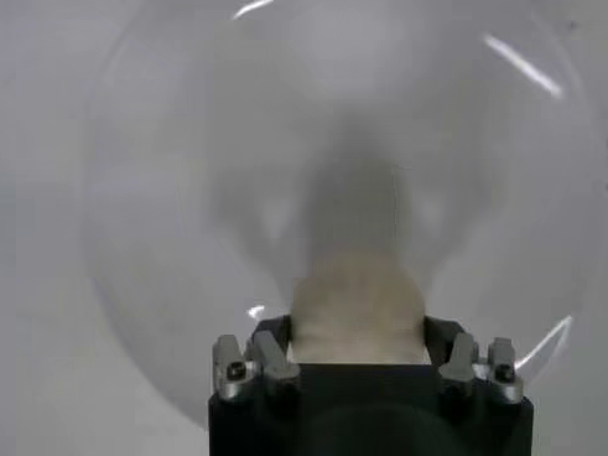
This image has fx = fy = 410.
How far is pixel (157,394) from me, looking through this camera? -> roughly 11 in
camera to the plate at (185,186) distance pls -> roughly 10 in
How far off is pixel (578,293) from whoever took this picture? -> roughly 10 in
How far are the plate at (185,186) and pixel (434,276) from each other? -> roughly 7 in
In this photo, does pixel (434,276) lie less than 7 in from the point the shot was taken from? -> no
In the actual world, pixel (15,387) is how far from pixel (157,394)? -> roughly 4 in
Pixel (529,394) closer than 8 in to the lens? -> no
